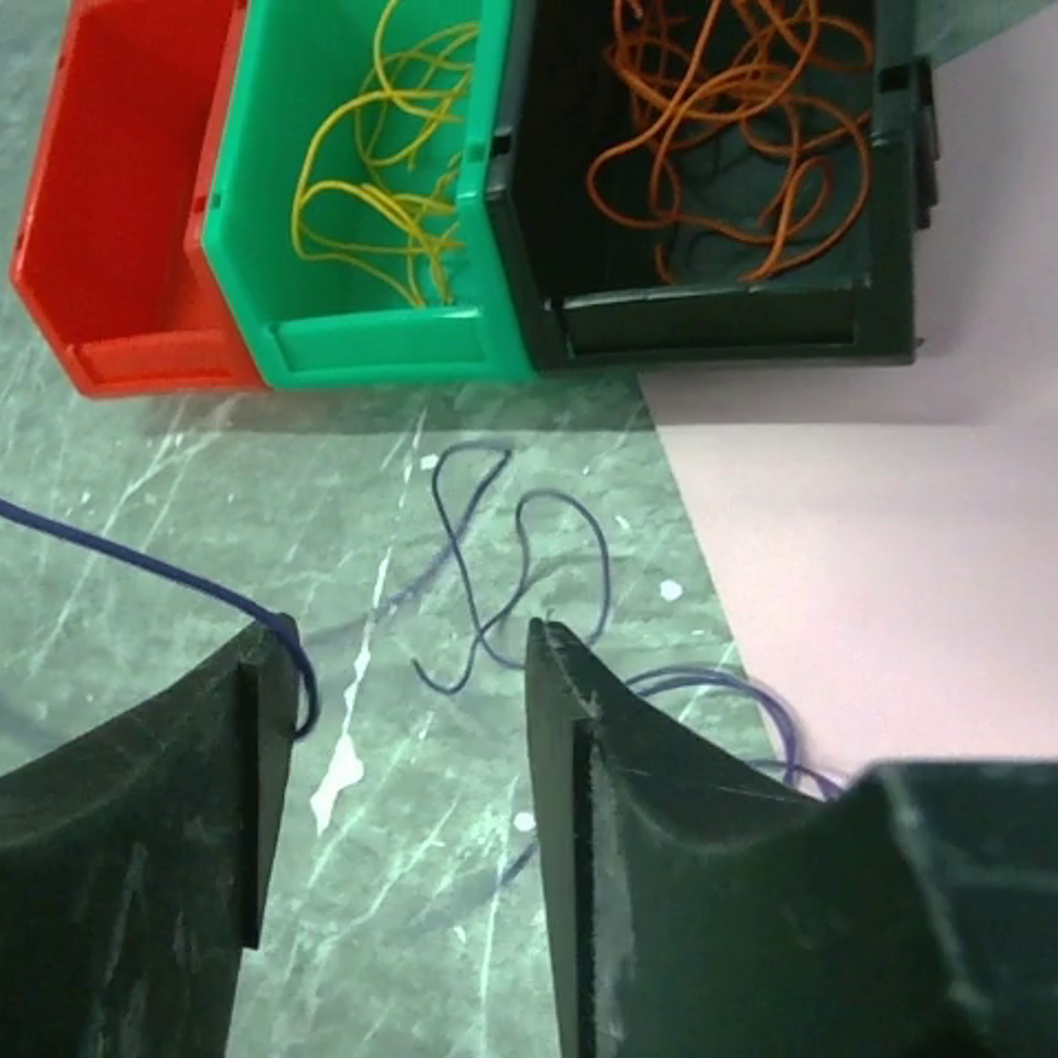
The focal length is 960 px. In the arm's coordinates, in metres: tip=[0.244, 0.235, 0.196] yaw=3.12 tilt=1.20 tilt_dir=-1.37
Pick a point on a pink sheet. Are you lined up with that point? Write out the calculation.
Pink sheet: pixel (1032, 530)
Going straight down, the gripper lands at: (729, 720)
Error right in the image ≈ 0.091 m
Error up in the image ≈ 0.050 m
Image right, in the arm's axes = (cos(yaw), sin(yaw)) = (cos(3.12), sin(3.12)) = (-1.000, 0.022)
Image up, in the arm's axes = (-sin(yaw), cos(yaw)) = (-0.022, -1.000)
Move = error right · image right + error up · image up = 0.091 · (-1.000, 0.022) + 0.050 · (-0.022, -1.000) = (-0.092, -0.048) m
New position = tip + move = (0.244, 0.235) + (-0.092, -0.048) = (0.152, 0.187) m
Length of the move = √((-0.092)² + (-0.048)²) = 0.104 m
Lined up (within 0.02 m)? 0.104 ≥ 0.02, so no
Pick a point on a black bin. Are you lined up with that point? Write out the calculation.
Black bin: pixel (609, 318)
Going straight down, the gripper lands at: (729, 720)
Error right in the image ≈ -0.018 m
Error up in the image ≈ 0.125 m
Image right, in the arm's axes = (cos(yaw), sin(yaw)) = (cos(3.12), sin(3.12)) = (-1.000, 0.022)
Image up, in the arm's axes = (-sin(yaw), cos(yaw)) = (-0.022, -1.000)
Move = error right · image right + error up · image up = -0.018 · (-1.000, 0.022) + 0.125 · (-0.022, -1.000) = (0.015, -0.125) m
New position = tip + move = (0.244, 0.235) + (0.015, -0.125) = (0.259, 0.110) m
Length of the move = √(0.015² + (-0.125)²) = 0.126 m
Lined up (within 0.02 m)? 0.126 ≥ 0.02, so no
